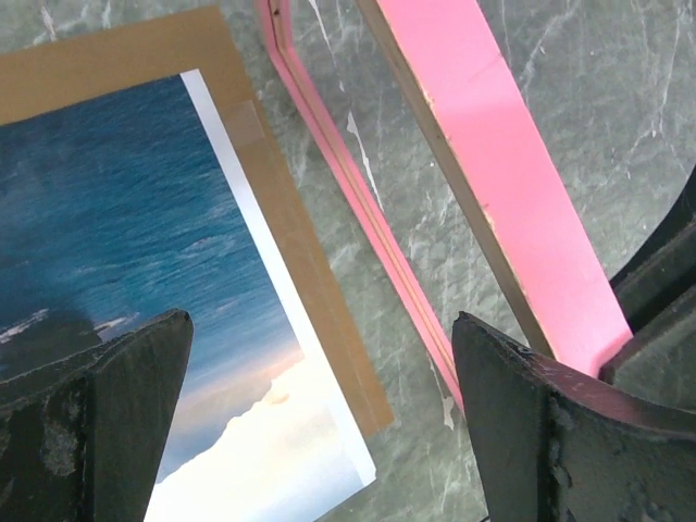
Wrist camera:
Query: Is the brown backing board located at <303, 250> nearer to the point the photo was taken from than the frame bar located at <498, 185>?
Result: No
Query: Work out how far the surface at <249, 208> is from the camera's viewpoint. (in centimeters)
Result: I'd say 40.0 cm.
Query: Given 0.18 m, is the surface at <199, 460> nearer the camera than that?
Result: No
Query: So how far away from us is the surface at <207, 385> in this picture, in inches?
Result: It's roughly 15.0 in from the lens.
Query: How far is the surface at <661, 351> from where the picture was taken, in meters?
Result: The surface at <661, 351> sits about 0.112 m away.
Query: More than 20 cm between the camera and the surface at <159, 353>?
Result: No
